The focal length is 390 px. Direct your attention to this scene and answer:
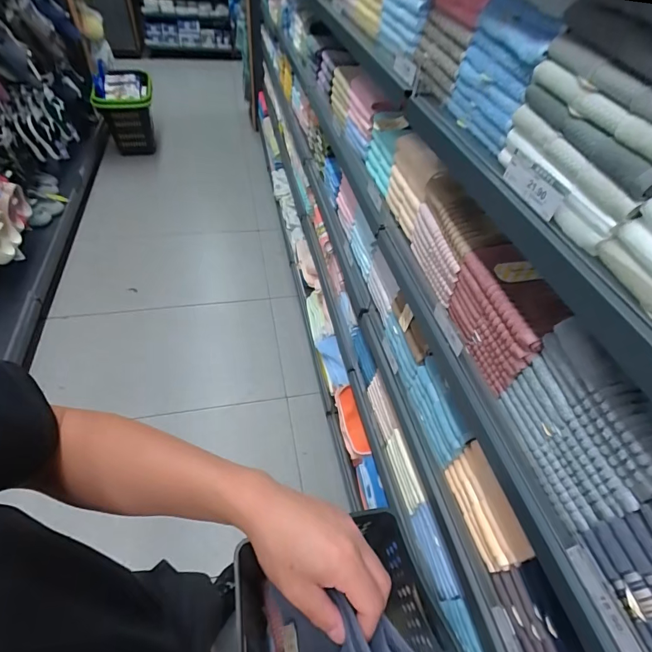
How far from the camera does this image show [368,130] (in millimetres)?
1081

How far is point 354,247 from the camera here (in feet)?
4.469

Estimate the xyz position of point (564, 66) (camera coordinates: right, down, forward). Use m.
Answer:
(0.257, -0.280, 0.425)

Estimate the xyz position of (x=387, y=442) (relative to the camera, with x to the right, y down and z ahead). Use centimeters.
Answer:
(17.9, 33.7, 114.6)

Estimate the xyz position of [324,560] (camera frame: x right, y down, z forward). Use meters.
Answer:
(-0.001, 0.178, 0.299)

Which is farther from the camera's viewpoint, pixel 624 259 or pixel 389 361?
pixel 389 361

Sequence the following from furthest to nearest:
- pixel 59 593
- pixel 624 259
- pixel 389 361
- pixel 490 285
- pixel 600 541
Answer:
1. pixel 389 361
2. pixel 490 285
3. pixel 600 541
4. pixel 624 259
5. pixel 59 593

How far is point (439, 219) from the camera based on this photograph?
72.1cm

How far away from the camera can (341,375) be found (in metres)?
1.653

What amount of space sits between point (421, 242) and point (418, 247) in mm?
19

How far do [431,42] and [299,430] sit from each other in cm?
153.0

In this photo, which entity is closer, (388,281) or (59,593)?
(59,593)

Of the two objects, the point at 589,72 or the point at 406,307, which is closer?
the point at 589,72

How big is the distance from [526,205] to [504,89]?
182mm

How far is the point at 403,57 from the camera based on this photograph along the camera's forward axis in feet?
2.409

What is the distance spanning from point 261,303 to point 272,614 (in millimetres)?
1632

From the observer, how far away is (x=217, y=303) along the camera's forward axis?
2.416 meters

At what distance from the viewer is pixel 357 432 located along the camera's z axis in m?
1.436

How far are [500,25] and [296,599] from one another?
2.287 feet

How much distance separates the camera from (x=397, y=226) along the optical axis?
93.3 centimetres

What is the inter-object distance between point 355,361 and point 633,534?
101.2cm

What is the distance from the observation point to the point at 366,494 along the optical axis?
1.306 m

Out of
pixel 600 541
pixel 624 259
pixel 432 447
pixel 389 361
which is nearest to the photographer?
pixel 624 259
